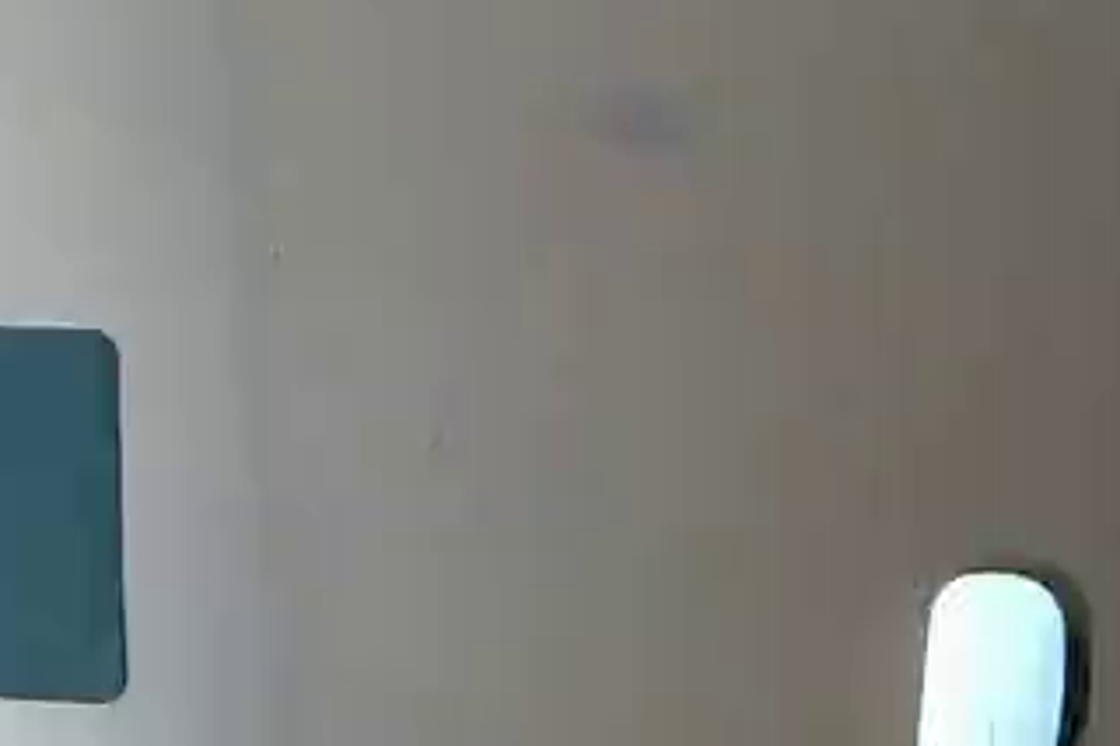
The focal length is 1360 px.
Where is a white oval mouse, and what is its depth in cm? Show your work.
Position in the image: (992, 698)
Opposite edges: (925, 694), (1064, 706)
Apparent size = sqrt((1064 - 925)**2 + (706 - 694)**2) = 140 px
Actual size ~ 5.8 cm
Depth = focal length * actual size / apparent size = 1360 * 5.8 / 140 = 56.3 cm
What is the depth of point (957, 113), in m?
0.548
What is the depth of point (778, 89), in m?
0.549
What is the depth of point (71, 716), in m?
0.603
